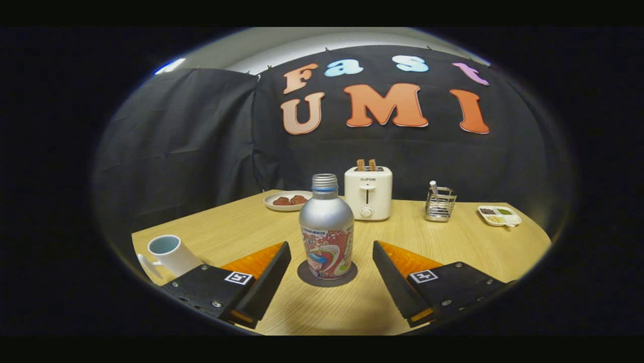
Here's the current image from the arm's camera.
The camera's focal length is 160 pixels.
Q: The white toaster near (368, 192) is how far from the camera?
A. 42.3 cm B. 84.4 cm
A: A
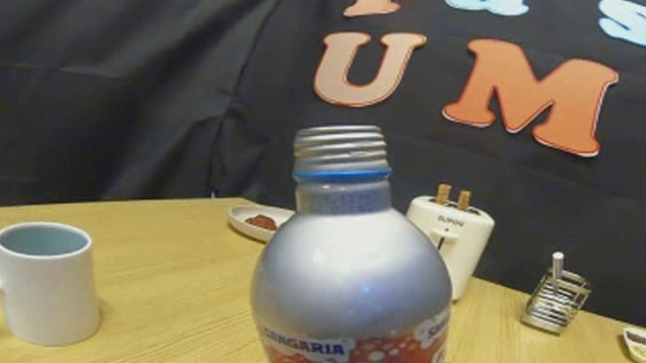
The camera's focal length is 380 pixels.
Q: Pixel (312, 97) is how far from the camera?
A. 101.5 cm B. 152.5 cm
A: A
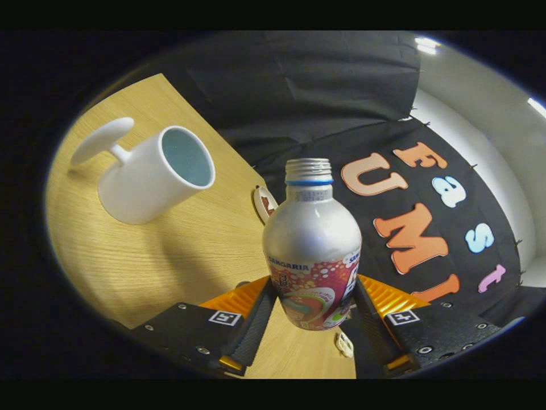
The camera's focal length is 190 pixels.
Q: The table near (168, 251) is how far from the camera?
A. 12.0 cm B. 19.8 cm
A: B
